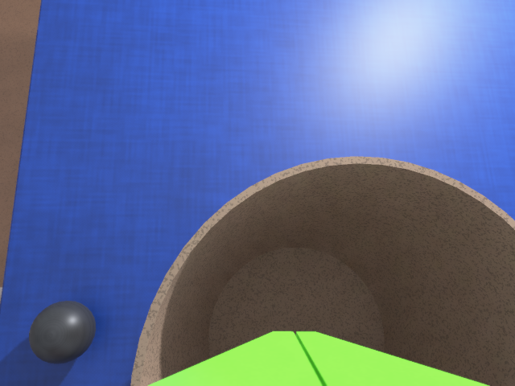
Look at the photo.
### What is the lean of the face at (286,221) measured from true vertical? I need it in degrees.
10 degrees

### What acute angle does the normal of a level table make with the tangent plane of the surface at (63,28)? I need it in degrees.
90 degrees

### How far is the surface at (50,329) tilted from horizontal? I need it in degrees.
10 degrees

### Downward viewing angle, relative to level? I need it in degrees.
75 degrees

